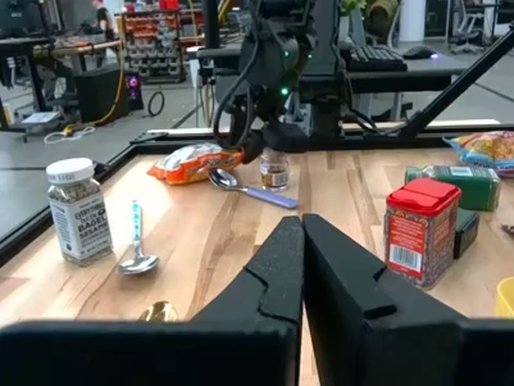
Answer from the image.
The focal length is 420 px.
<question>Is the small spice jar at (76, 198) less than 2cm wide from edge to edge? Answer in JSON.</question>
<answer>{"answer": false}</answer>
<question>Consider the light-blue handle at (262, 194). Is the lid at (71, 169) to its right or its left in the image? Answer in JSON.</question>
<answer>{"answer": "left"}</answer>
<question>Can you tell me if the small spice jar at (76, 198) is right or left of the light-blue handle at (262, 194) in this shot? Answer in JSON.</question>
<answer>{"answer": "left"}</answer>
